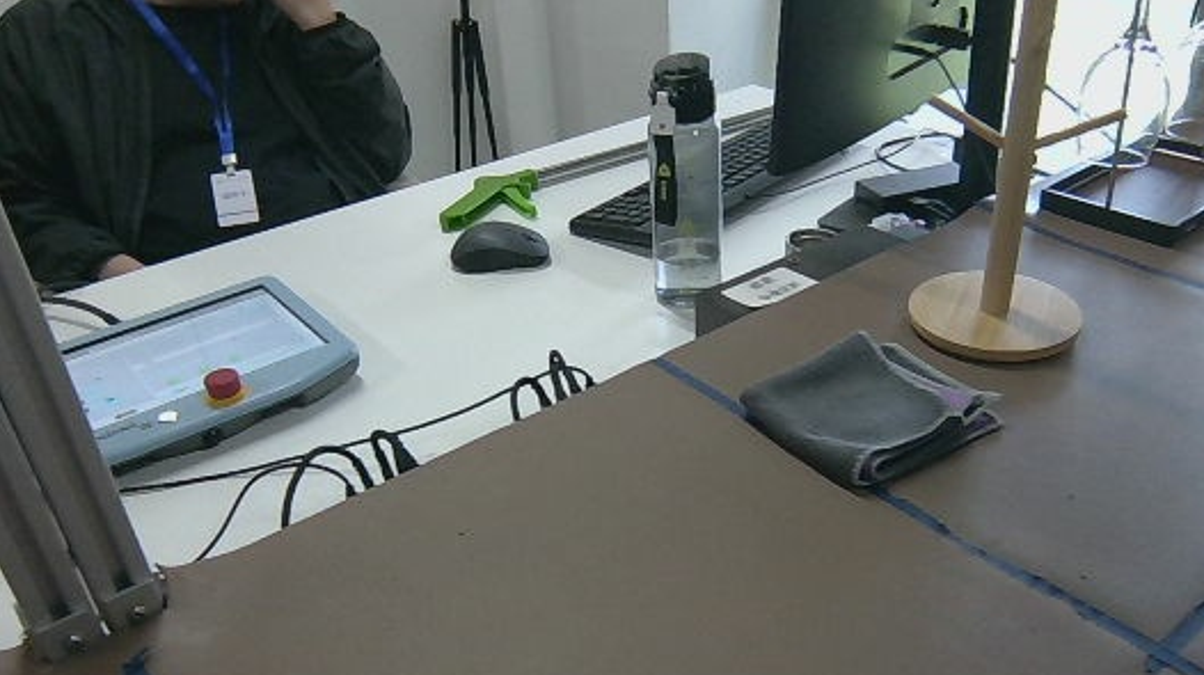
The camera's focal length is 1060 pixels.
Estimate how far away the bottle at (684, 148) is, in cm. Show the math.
Physical size ≈ 23.7 cm
Endpoints: (684, 53), (684, 305)
Size in pixels = 305 - 53 = 252 px
Distance = focal length · physical size / size in pixels = 1060 · 23.7 / 252 = 99.7 cm
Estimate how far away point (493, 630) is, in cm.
56.2
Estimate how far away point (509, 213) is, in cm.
127.8
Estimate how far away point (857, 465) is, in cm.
64.6
